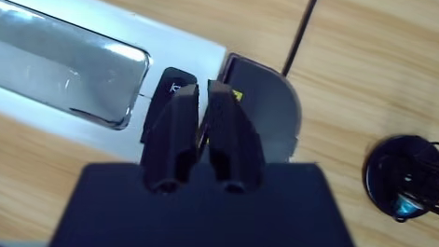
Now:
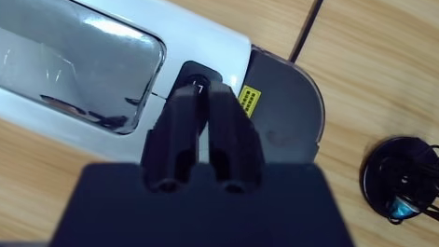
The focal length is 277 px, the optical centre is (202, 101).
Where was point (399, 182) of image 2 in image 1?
[402, 180]
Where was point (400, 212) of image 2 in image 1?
[403, 210]
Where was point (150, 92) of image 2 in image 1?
[138, 94]
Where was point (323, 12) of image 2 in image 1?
[314, 21]
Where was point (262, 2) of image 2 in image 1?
[255, 16]
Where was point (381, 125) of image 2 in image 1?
[380, 125]
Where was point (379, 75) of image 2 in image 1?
[374, 76]
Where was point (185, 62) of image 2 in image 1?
[166, 69]
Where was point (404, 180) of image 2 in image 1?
[407, 178]
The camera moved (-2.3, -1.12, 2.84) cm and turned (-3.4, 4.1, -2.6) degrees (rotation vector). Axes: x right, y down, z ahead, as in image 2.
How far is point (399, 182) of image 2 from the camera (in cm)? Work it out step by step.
Match in image 1: (402, 180)
Lens distortion: small
Corrected for the turn = (402, 180) rotated by (3.4, -4.1, 2.6) degrees = (367, 167)
Parallax in x = 367 - 399 = -32 px
Pixels from centre = 367 - 202 = 165 px
Depth = (focal length * move right - pixels from centre * move ahead) / parallax = (277 * (-2.3) - 165 * 2.84) / (-32) = (-637.1 - 468.6) / (-32) = -1105.7 / (-32) = 34.6 cm
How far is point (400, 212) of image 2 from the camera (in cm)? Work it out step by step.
Match in image 1: (403, 210)
Lens distortion: small
Corrected for the turn = (403, 210) rotated by (3.4, -4.1, 2.6) degrees = (366, 195)
Parallax in x = 366 - 400 = -34 px
Pixels from centre = 366 - 202 = 164 px
Depth = (focal length * move right - pixels from centre * move ahead) / parallax = (277 * (-2.3) - 164 * 2.84) / (-34) = (-637.1 - 465.76) / (-34) = -1102.86 / (-34) = 32.4 cm
